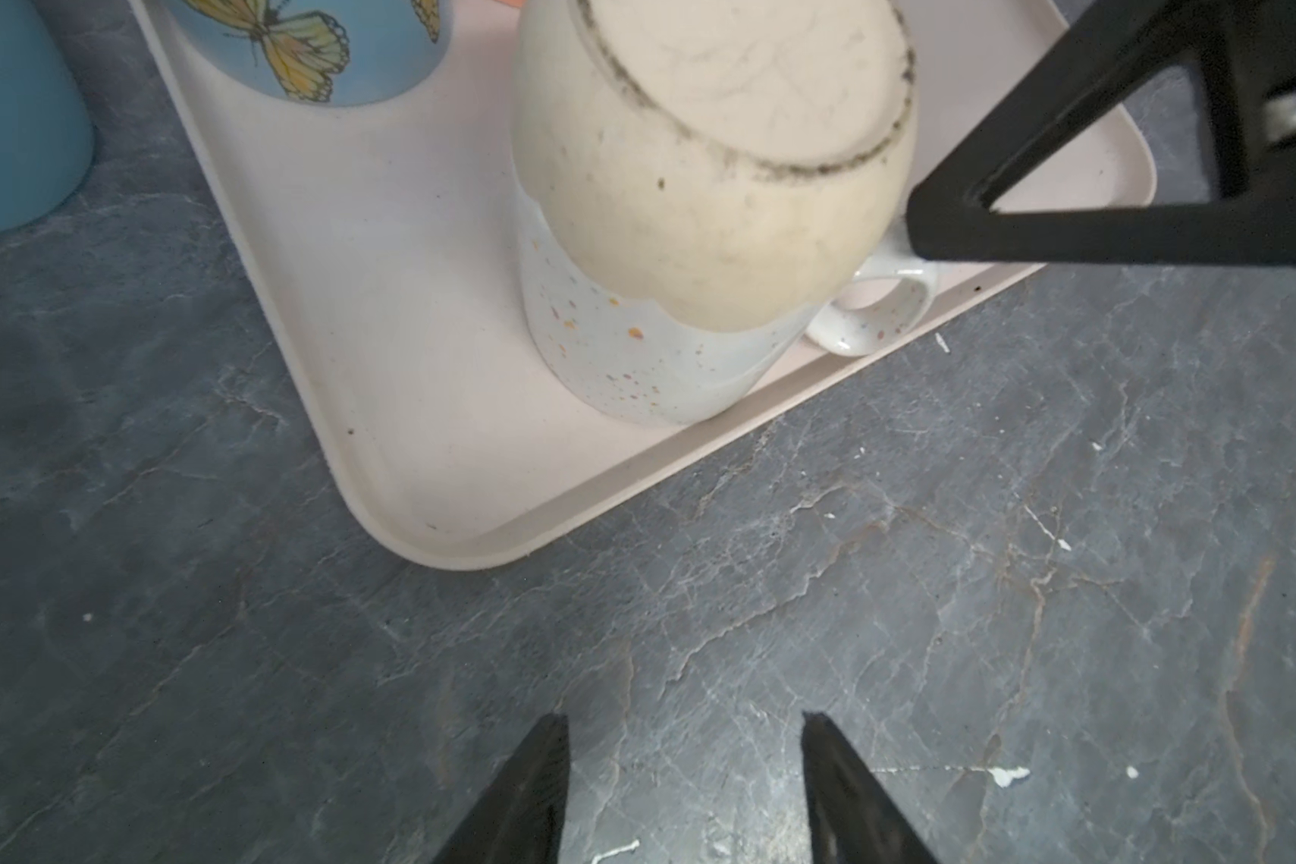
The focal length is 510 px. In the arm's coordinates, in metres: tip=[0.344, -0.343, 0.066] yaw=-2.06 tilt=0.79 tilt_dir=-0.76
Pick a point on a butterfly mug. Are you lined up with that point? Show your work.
Butterfly mug: pixel (330, 44)
Spot straight below the gripper: (627, 692)
Offset right in the image ≈ -0.098 m
Offset up in the image ≈ 0.171 m
Image right, in the arm's axes = (cos(yaw), sin(yaw)) = (cos(-2.06), sin(-2.06)) = (-0.470, -0.883)
Image up, in the arm's axes = (-sin(yaw), cos(yaw)) = (0.883, -0.470)
Move = offset right · image right + offset up · image up = -0.098 · (-0.470, -0.883) + 0.171 · (0.883, -0.470) = (0.197, 0.006) m
Goal = tip + move = (0.344, -0.343) + (0.197, 0.006) = (0.541, -0.337) m
Length of the move = √(0.197² + 0.006²) = 0.197 m
Lined up (within 0.02 m)? 0.197 ≥ 0.02, so no
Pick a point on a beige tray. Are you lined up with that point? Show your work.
Beige tray: pixel (365, 199)
Spot straight below the gripper: (627, 692)
Offset right in the image ≈ -0.089 m
Offset up in the image ≈ 0.140 m
Image right, in the arm's axes = (cos(yaw), sin(yaw)) = (cos(-2.06), sin(-2.06)) = (-0.470, -0.883)
Image up, in the arm's axes = (-sin(yaw), cos(yaw)) = (0.883, -0.470)
Move = offset right · image right + offset up · image up = -0.089 · (-0.470, -0.883) + 0.140 · (0.883, -0.470) = (0.165, 0.013) m
Goal = tip + move = (0.344, -0.343) + (0.165, 0.013) = (0.509, -0.330) m
Length of the move = √(0.165² + 0.013²) = 0.166 m
Lined up (within 0.02 m)? 0.166 ≥ 0.02, so no
